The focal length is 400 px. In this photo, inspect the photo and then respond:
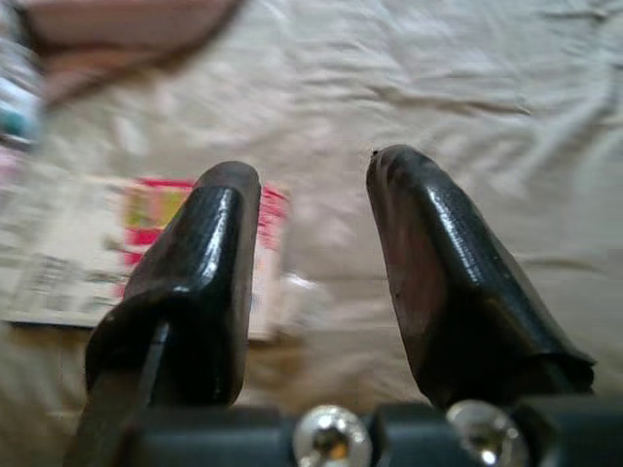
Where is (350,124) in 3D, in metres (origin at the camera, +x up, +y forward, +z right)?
(0.121, 0.447, 0.047)

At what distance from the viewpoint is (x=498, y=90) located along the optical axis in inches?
18.80

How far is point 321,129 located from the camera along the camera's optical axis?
1.451ft

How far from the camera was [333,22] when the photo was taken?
57.5 cm

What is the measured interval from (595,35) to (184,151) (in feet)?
1.89

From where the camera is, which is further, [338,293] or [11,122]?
[11,122]

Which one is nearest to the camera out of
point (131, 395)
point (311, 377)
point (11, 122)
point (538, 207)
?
point (131, 395)

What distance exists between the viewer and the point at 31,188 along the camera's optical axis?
394 millimetres

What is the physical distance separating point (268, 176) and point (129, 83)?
24.3 centimetres

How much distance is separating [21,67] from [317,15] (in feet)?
1.30

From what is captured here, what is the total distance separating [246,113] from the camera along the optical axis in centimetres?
46.0

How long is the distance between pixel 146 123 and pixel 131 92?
62 millimetres

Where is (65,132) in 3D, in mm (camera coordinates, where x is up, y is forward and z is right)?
(110, 440, -277)

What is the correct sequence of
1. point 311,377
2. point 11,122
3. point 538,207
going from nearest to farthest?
1. point 311,377
2. point 538,207
3. point 11,122

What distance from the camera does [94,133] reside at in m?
0.44

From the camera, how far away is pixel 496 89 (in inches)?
18.85

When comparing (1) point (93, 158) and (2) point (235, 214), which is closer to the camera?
(2) point (235, 214)

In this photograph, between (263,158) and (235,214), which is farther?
(263,158)

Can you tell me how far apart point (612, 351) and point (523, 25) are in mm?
475

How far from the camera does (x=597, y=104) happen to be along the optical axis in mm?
457

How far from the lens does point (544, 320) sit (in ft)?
0.22

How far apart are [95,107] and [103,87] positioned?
3.8cm

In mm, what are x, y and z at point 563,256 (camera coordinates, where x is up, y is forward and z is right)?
(-24, 343, 224)
